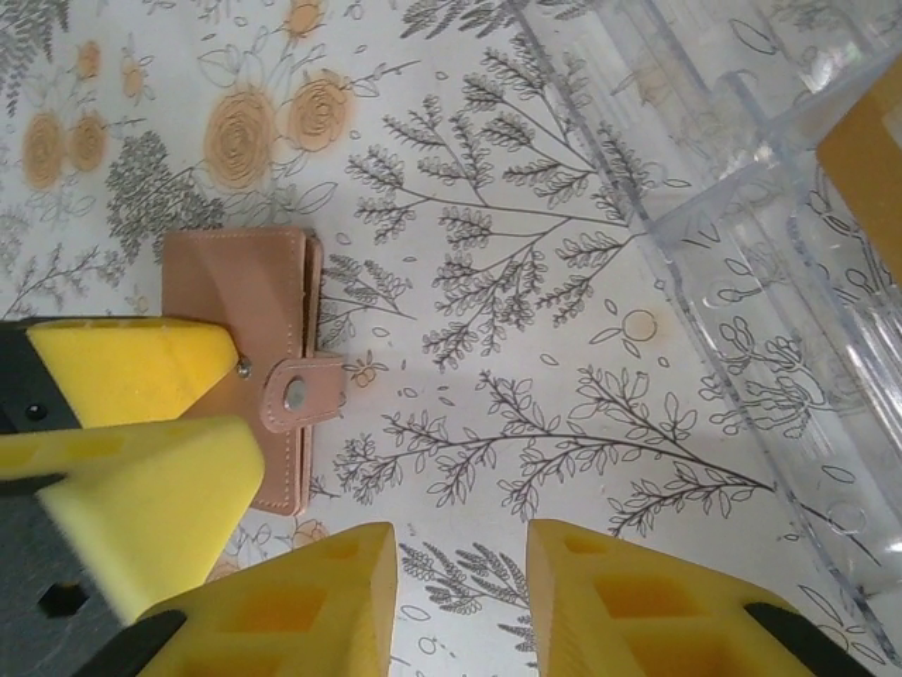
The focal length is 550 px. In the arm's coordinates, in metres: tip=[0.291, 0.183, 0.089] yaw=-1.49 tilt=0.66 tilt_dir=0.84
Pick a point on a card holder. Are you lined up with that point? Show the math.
Card holder: pixel (233, 302)
Going straight down, the gripper lands at: (583, 463)
Error right in the picture ≈ -0.127 m
Error up in the picture ≈ 0.053 m
Picture right, in the arm's axes = (cos(yaw), sin(yaw)) = (cos(-1.49), sin(-1.49)) = (0.081, -0.997)
Picture up, in the arm's axes = (-sin(yaw), cos(yaw)) = (0.997, 0.081)
Move = error right · picture right + error up · picture up = -0.127 · (0.081, -0.997) + 0.053 · (0.997, 0.081) = (0.043, 0.131) m
New position = tip + move = (0.291, 0.183) + (0.043, 0.131) = (0.334, 0.314) m
Length of the move = √(0.043² + 0.131²) = 0.138 m
Lined up (within 0.02 m)? 0.138 ≥ 0.02, so no
